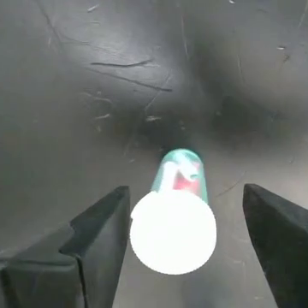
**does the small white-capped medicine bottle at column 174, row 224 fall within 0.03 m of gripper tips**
yes

